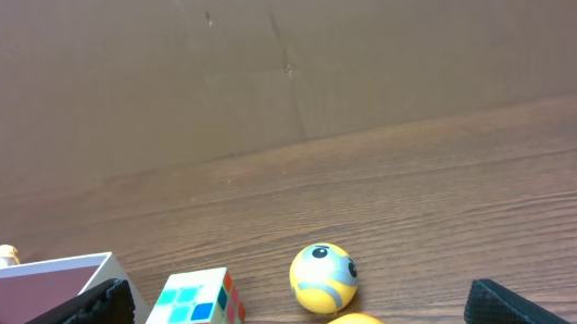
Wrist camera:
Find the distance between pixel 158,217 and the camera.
~0.538 m
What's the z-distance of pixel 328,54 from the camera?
~0.560 m
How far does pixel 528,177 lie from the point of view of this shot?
~0.386 m
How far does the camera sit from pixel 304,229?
~0.412 m
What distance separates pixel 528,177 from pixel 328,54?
~0.327 m
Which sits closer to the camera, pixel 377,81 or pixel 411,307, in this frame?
Pixel 411,307
